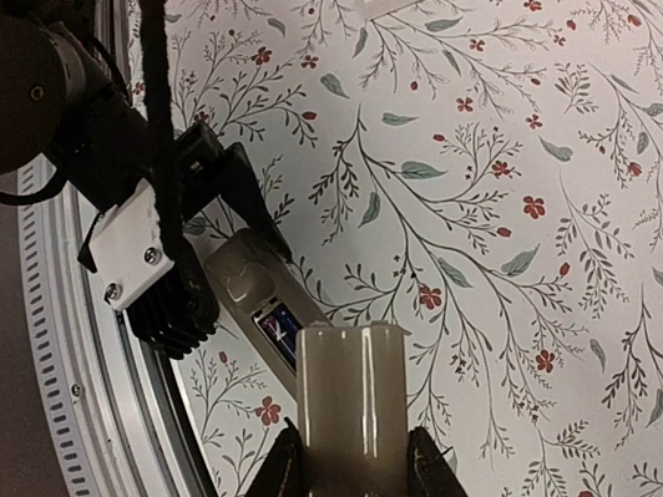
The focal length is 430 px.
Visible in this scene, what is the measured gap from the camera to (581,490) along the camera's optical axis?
217 mm

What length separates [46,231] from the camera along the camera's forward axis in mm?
342

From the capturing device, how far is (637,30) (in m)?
0.283

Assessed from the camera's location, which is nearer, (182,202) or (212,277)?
(182,202)

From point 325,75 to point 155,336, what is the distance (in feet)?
0.820

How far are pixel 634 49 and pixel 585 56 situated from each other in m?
0.058

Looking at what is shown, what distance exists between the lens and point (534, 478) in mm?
226

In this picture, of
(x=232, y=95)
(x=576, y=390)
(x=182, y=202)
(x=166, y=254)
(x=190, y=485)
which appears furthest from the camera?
(x=232, y=95)

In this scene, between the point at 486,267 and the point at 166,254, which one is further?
the point at 486,267

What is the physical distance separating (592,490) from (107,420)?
35.8 centimetres

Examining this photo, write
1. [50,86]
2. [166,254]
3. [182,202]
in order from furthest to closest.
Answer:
[182,202] > [166,254] > [50,86]

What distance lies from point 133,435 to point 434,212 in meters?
0.278

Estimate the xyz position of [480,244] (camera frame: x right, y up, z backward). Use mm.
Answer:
(99, 2, -270)

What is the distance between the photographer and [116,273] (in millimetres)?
173

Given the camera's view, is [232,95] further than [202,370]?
Yes

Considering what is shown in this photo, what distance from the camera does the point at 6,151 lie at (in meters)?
0.119

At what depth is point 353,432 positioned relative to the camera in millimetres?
83

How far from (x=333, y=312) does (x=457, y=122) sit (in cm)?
16.3

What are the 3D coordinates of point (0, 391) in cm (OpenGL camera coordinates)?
(-32.4, -14.4, -31.4)

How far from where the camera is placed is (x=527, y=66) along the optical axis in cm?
29.4

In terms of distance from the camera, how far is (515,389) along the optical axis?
0.244 meters

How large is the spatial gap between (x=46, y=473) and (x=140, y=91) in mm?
367

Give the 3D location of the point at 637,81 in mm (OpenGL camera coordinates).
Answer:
(257, 138, -273)
